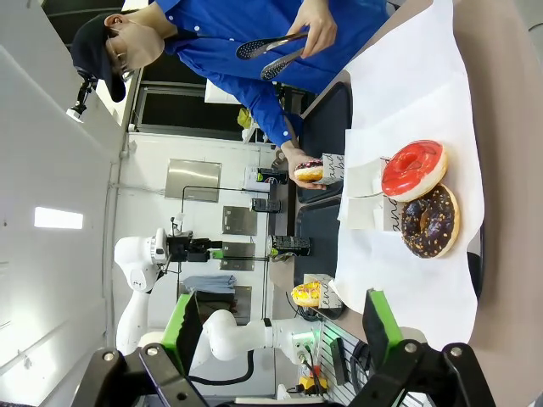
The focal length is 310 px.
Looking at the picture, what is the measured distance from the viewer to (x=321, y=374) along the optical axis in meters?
0.977

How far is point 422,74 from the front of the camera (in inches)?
14.90

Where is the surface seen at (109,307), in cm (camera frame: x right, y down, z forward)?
(-254.4, 153.5, 419.0)

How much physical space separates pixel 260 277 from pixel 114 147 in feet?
10.141

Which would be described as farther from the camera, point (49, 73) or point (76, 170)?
point (76, 170)

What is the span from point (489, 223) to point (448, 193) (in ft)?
0.194

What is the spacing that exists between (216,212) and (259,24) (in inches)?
164.50

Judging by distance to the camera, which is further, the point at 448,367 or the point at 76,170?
the point at 76,170

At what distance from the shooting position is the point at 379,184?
445 mm

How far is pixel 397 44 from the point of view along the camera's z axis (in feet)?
1.408

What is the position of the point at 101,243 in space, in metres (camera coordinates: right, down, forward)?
(-2.532, 0.508, 4.060)

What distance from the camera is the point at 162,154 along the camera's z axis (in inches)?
182.03

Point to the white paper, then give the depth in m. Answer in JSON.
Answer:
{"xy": [424, 102], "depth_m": 0.375}

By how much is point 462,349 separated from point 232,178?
4785 mm

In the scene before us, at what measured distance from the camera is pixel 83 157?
3464mm

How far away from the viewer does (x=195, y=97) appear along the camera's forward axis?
472.5 centimetres

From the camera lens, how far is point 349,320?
0.558m

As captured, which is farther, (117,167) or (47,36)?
(117,167)
